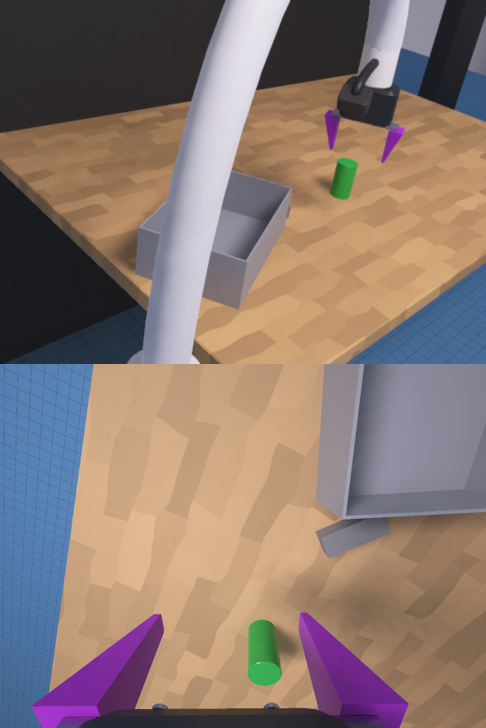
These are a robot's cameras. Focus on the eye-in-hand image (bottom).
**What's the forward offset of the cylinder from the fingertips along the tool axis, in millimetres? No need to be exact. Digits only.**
94

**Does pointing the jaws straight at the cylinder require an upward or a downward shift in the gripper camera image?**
down

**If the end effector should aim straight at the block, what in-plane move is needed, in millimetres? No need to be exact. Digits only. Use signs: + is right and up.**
124, 14

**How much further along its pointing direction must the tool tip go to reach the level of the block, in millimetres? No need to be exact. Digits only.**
126

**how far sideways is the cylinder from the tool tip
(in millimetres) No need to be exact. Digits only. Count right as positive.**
30

